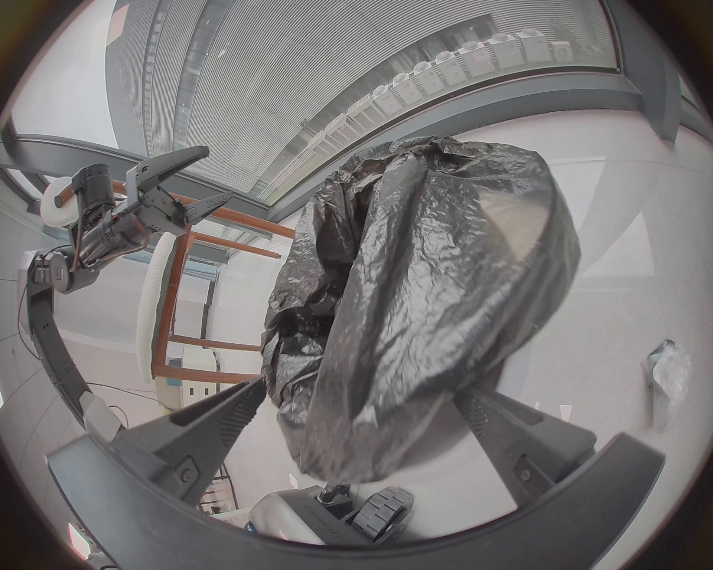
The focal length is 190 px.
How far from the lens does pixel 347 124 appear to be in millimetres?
468

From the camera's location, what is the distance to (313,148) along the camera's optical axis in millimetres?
577

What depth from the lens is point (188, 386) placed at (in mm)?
1286

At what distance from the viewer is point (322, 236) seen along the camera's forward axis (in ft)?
0.590

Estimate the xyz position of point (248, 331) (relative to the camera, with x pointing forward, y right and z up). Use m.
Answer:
(1.001, -0.611, -0.263)

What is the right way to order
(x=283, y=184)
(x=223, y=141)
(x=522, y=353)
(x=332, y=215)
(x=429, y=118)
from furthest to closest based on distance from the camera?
(x=283, y=184)
(x=223, y=141)
(x=429, y=118)
(x=522, y=353)
(x=332, y=215)

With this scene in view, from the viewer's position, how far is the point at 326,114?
0.434m

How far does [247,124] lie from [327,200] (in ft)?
1.978

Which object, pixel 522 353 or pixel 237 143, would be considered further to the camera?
pixel 237 143

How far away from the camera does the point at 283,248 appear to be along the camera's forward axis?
0.863m

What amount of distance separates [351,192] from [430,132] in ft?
1.278

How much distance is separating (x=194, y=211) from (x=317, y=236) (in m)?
0.195

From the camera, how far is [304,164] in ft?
2.184

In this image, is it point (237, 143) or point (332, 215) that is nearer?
point (332, 215)

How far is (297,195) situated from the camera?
0.768m

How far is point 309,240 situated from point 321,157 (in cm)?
61.3

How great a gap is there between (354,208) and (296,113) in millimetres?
537

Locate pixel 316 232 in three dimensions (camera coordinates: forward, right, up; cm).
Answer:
(17.7, -3.7, 5.0)

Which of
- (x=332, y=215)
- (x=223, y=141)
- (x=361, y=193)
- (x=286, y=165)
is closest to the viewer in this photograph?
(x=361, y=193)

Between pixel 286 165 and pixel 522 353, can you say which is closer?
pixel 522 353

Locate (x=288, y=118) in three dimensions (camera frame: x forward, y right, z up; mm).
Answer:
(444, -199, 499)

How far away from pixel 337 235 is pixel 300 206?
29.21 inches

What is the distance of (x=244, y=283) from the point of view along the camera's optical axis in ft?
4.006
